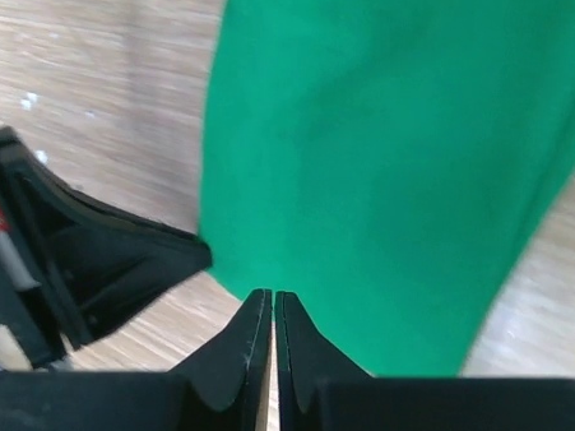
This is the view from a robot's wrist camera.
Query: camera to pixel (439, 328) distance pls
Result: Approximately 220 mm.
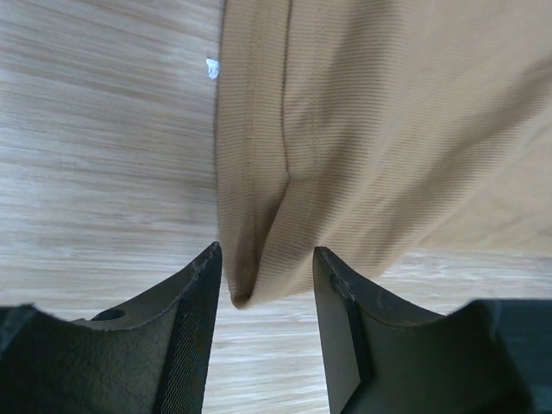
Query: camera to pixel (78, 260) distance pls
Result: Approximately 152 mm.
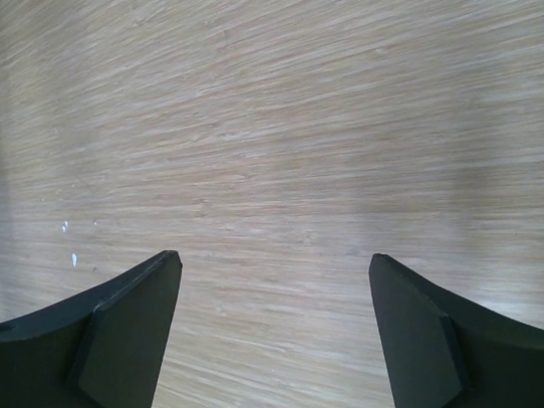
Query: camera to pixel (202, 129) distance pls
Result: Approximately 331 mm.
